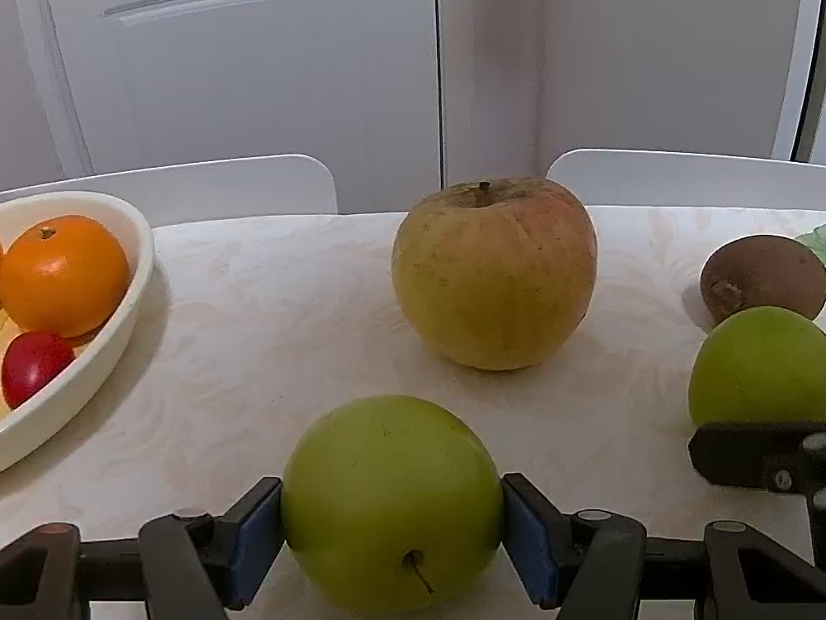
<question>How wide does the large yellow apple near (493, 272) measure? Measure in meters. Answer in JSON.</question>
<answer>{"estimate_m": 0.070}</answer>
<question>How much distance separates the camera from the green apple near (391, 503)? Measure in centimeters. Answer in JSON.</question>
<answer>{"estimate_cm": 12.3}</answer>
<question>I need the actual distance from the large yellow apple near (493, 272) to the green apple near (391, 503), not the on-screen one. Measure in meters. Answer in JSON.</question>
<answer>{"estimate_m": 0.091}</answer>
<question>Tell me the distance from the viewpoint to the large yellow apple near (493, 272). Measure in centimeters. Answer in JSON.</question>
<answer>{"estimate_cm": 18.8}</answer>
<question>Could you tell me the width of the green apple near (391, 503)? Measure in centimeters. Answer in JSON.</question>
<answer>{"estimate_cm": 4.9}</answer>
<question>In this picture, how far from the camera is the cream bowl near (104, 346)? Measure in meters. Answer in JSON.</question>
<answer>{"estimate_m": 0.199}</answer>
